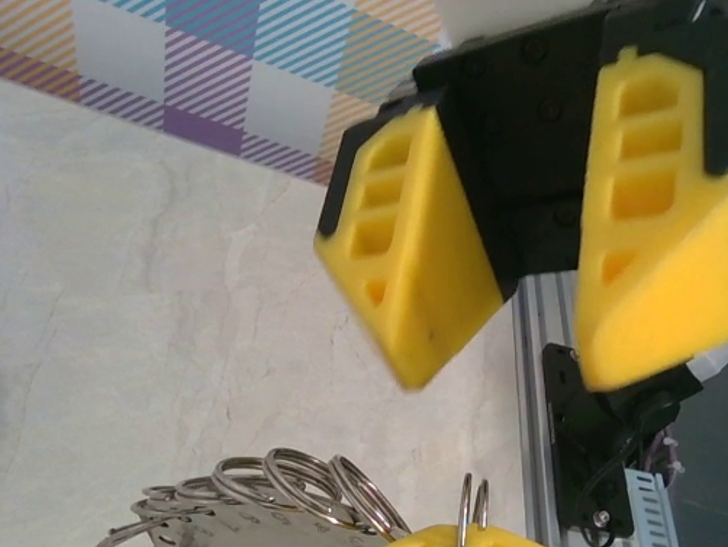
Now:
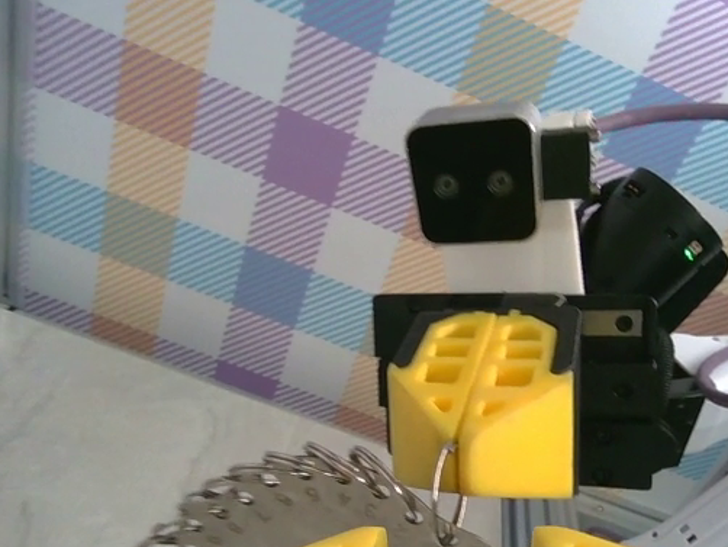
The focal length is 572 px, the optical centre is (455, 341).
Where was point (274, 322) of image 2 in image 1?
[226, 51]
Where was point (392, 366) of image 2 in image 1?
moved
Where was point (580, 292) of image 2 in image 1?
out of view
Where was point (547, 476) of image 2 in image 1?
moved
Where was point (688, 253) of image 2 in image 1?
moved
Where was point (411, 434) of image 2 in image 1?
moved
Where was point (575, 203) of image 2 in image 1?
moved
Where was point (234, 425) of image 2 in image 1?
[196, 181]
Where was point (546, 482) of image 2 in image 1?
moved
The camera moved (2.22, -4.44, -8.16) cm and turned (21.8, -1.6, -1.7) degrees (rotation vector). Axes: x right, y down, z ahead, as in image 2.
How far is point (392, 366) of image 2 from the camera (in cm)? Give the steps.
In image 1: it moved, so can't triangulate
Depth ~ 15.7 cm
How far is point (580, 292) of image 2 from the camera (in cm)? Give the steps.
In image 1: out of view, so can't triangulate
Depth ~ 21.3 cm
